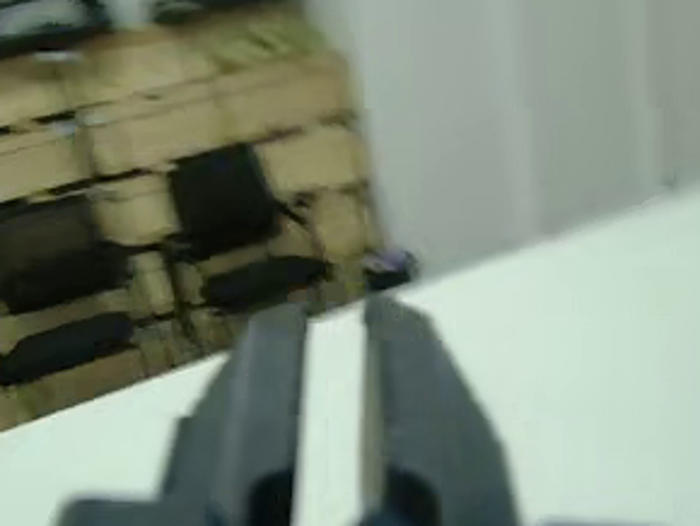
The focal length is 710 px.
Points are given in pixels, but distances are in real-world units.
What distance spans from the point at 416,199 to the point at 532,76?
739mm

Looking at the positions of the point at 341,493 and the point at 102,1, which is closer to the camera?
the point at 341,493

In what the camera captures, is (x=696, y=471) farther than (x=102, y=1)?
No

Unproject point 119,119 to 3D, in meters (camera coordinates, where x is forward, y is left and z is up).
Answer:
(3.438, 1.074, 0.658)

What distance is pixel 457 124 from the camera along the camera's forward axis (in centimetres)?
341.7

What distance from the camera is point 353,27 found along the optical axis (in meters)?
3.24

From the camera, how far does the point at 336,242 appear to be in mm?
3739

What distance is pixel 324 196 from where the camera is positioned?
3.66 m

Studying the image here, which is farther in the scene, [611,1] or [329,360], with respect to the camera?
[611,1]

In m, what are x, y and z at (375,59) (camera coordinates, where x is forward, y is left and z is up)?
(3.299, -0.107, 0.874)

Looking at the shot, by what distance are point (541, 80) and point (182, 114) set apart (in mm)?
1664

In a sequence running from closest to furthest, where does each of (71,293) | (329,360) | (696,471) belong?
(696,471) < (329,360) < (71,293)

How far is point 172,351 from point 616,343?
9.585ft

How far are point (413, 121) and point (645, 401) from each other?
118.41 inches

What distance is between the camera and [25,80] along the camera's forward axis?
333.1 cm

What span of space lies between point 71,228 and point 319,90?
4.420 ft

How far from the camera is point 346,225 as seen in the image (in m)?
3.73

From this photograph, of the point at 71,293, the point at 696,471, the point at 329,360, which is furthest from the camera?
the point at 71,293

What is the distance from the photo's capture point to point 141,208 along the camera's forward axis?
350.5 centimetres

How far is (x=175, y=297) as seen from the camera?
321.3cm

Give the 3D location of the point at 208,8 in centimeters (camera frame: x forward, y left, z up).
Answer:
(348.7, 65.1, 115.1)

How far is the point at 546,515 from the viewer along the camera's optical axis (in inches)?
14.82

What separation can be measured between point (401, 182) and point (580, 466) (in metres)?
3.06
